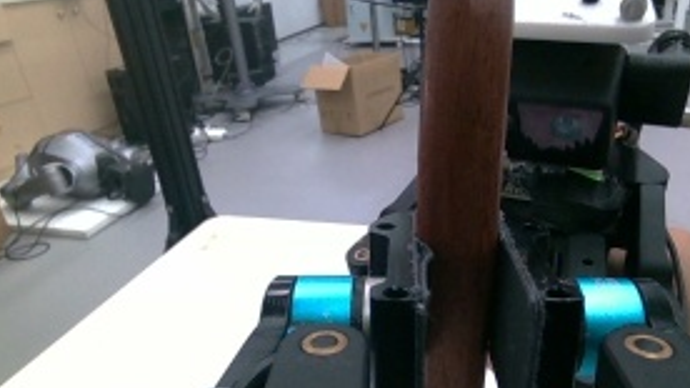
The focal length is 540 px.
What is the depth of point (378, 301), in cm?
7.6
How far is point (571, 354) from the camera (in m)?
0.079
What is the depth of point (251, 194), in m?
2.363
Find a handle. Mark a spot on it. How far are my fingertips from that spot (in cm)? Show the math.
Where the fingertips would meet: at (446, 267), depth ≈ 11.4 cm
Handle: at (471, 1), depth ≈ 8.0 cm
Forward = object depth − fingertip depth = 8.0 − 11.4 = -3.4 cm
Right of the fingertips ≈ 0.1 cm
Down from the fingertips ≈ -4.2 cm
Distance = √(forward² + right² + down²) = √((-3.4)² + 0.1² + (-4.2)²) = 5.4 cm
